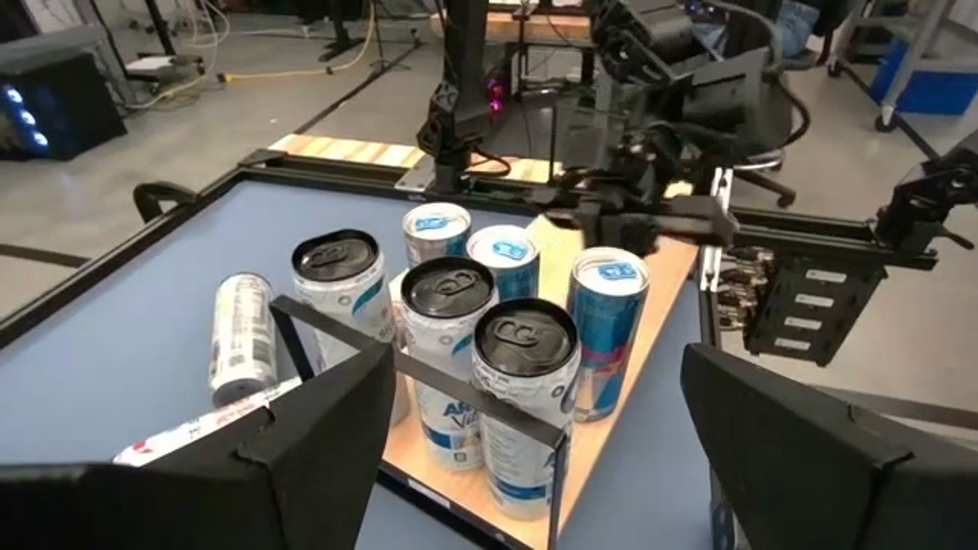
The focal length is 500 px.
> is the silver can at (439, 220) more right than the gripper fingers
Write 1 for yes and 0 for no.
0
> After a 4 inches push forward along its pointing axis, is the end effector still shy of the blue-and-silver can at (500, 246)? Write 1 for yes and 0 for no.
1
> How far forward must the end effector still travel before its fingertips draw level with the silver can at (439, 220) (inches)?
11.4 inches
